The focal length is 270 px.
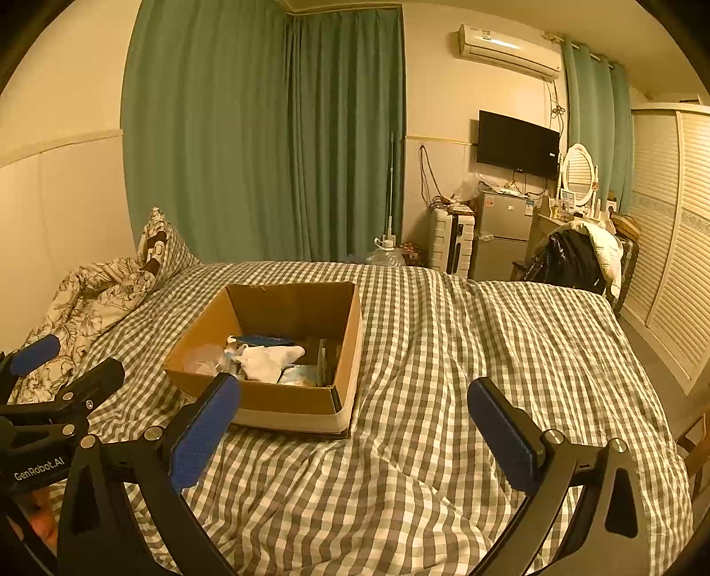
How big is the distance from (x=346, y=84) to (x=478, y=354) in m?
2.29

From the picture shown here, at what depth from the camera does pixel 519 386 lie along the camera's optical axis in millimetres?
328

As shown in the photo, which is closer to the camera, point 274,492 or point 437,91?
point 274,492

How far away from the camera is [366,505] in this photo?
19.2 centimetres

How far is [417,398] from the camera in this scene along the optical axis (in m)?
0.34

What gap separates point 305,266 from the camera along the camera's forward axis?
696 millimetres

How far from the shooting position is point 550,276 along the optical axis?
1.07m

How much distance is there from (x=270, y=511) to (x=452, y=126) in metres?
2.34

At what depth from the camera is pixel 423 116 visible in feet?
5.76

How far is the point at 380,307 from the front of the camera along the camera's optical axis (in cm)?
51.2

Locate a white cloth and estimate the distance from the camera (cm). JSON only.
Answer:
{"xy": [269, 359], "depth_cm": 32.4}

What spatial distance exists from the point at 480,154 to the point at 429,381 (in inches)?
80.66

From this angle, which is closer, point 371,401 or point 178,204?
point 371,401

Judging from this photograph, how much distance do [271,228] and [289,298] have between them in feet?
5.36

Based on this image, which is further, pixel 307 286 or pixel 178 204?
pixel 178 204

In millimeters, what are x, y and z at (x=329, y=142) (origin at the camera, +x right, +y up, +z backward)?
(-213, 1281, -1997)

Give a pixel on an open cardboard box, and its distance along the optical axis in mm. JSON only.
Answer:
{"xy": [284, 403], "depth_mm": 256}

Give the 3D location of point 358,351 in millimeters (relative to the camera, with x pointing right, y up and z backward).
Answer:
(5, -73, -369)

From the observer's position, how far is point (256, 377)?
0.943 feet
